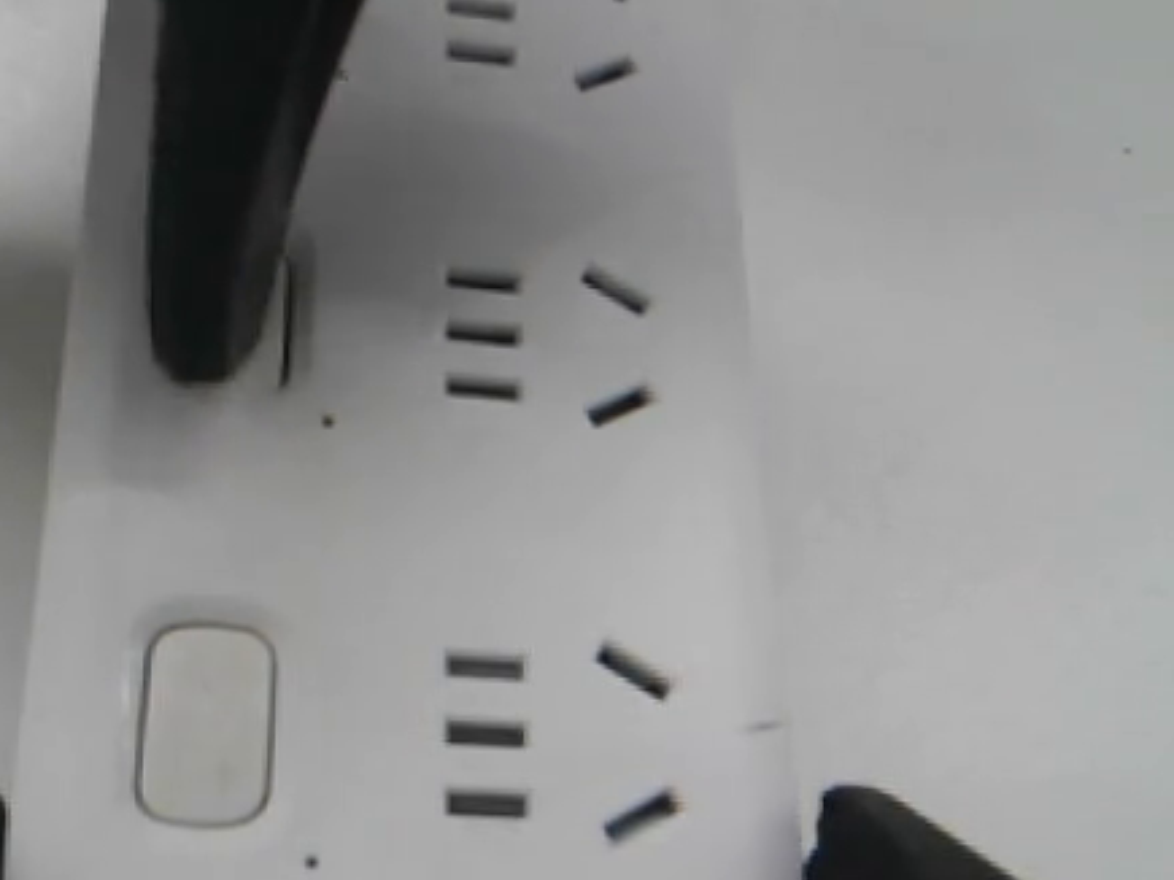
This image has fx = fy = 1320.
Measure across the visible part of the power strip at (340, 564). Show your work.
Actual span ≈ 7.0 cm
Opposite edges: (44, 564), (765, 564)
Apparent span = 765 - 44 = 721 px
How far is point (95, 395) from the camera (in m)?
0.13
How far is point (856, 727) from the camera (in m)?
0.16
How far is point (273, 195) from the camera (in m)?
0.11
